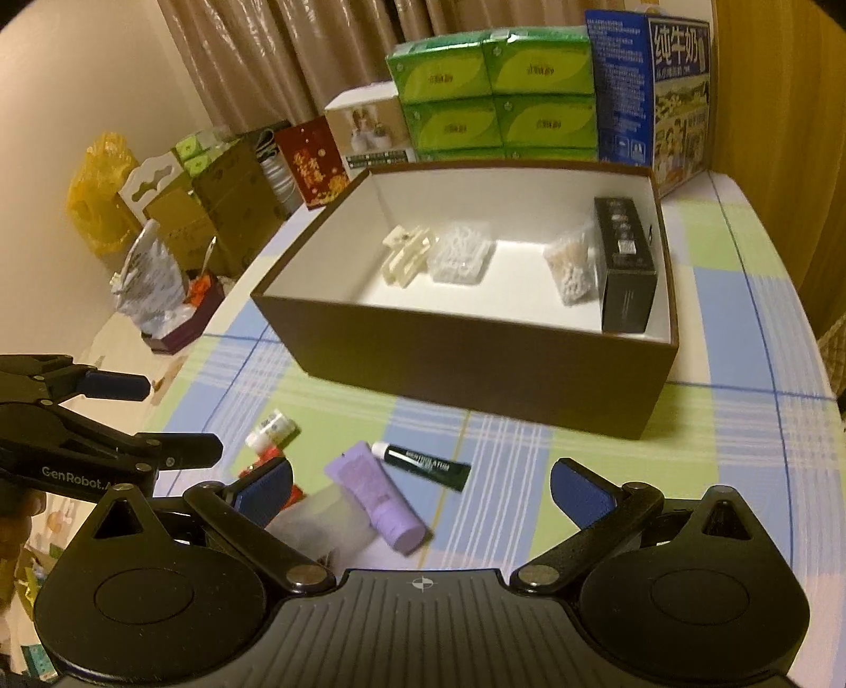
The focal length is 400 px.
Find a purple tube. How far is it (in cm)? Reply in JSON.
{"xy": [378, 495], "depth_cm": 28.5}
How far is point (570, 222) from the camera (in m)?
0.41
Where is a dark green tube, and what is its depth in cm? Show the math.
Location: (423, 463)
Edges: (372, 454), (467, 479)
Span in pixels = √((467 - 372)² + (479 - 454)²) = 98 px
Actual span ≈ 8.2 cm
Depth = focal length · actual span / span in pixels = 400 · 8.2 / 98 = 33.5 cm
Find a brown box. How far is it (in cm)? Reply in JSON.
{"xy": [476, 370], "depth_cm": 28.7}
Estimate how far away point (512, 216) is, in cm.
43.8
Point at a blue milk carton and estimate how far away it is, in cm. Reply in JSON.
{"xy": [650, 95], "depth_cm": 33.3}
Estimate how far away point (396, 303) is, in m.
0.45
